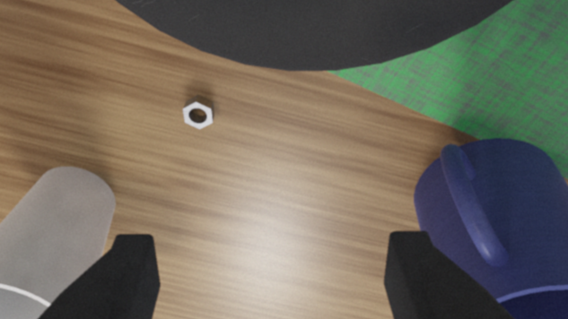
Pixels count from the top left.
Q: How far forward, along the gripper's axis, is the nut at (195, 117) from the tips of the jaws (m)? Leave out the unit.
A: 0.192
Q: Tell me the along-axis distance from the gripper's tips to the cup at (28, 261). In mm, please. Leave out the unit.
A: 123
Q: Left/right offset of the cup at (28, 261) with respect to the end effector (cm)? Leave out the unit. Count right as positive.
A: -12.3
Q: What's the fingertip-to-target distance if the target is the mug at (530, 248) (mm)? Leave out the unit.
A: 177
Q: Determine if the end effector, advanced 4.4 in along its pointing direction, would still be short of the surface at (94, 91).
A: Yes.
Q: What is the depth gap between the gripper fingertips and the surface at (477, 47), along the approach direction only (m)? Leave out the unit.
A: 0.177
